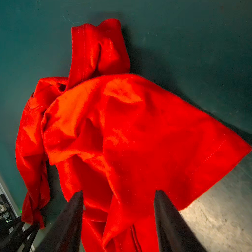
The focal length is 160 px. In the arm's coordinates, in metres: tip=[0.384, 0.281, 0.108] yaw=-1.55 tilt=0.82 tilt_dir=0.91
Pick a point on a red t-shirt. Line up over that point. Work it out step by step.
Red t-shirt: at (122, 135)
Going straight down, the gripper lands at: (165, 167)
Error right in the picture ≈ -0.039 m
Error up in the picture ≈ 0.025 m
Picture right, in the arm's axes = (cos(yaw), sin(yaw)) = (cos(-1.55), sin(-1.55)) = (0.021, -1.000)
Picture up, in the arm's axes = (-sin(yaw), cos(yaw)) = (1.000, 0.021)
Move = error right × picture right + error up × picture up = -0.039 × (0.021, -1.000) + 0.025 × (1.000, 0.021) = (0.024, 0.040) m
Goal = tip + move = (0.384, 0.281) + (0.024, 0.040) = (0.408, 0.321) m
Distance to move = √(0.024² + 0.040²) = 0.047 m
Lined up already (within 0.02 m)? 0.047 ≥ 0.02, so no
